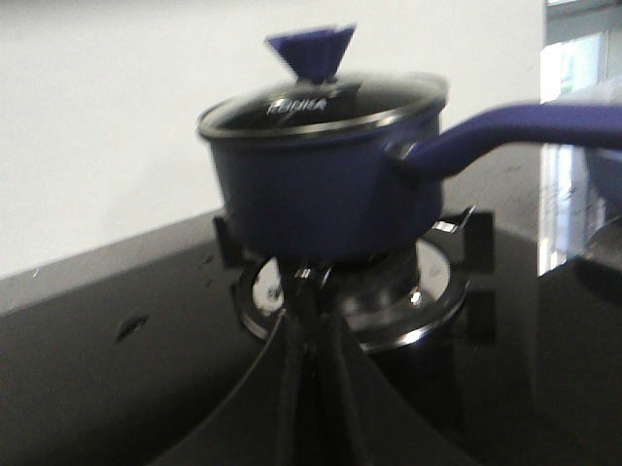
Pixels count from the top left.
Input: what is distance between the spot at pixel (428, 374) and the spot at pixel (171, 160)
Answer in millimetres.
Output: They're about 387 mm apart.
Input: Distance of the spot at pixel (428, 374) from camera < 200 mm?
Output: No.
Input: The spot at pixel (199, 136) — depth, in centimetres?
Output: Maybe 30.5 cm.
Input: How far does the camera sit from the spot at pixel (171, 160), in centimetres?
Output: Close to 55.1 cm.
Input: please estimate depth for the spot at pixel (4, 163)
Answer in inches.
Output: Close to 18.6 in.
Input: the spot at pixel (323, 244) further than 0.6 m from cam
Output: No.
